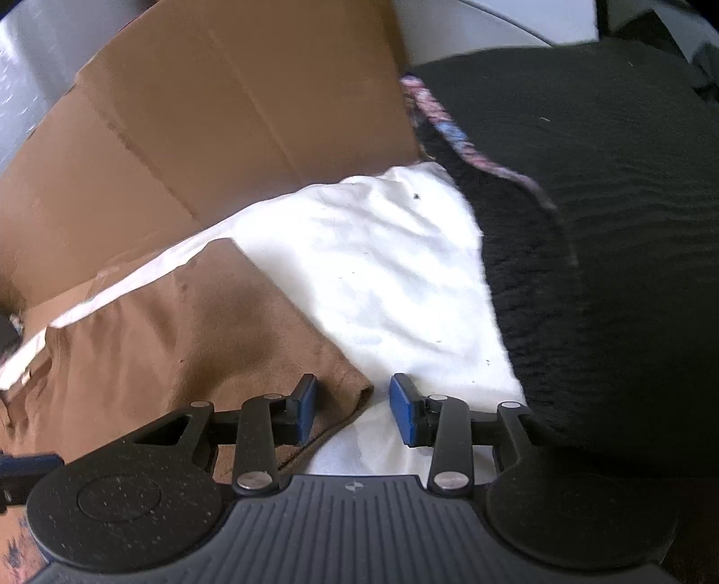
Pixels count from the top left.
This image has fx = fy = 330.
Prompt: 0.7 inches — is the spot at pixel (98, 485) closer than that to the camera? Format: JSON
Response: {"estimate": false}

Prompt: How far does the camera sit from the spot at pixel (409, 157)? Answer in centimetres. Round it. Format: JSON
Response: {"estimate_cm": 27}

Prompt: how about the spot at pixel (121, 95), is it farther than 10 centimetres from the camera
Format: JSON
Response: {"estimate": true}

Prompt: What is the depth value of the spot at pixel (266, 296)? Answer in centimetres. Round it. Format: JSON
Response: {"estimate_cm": 20}

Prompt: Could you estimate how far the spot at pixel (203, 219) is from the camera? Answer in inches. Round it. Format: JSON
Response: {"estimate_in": 13}

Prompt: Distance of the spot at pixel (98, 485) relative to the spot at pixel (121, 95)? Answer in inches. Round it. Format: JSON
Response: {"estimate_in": 11}

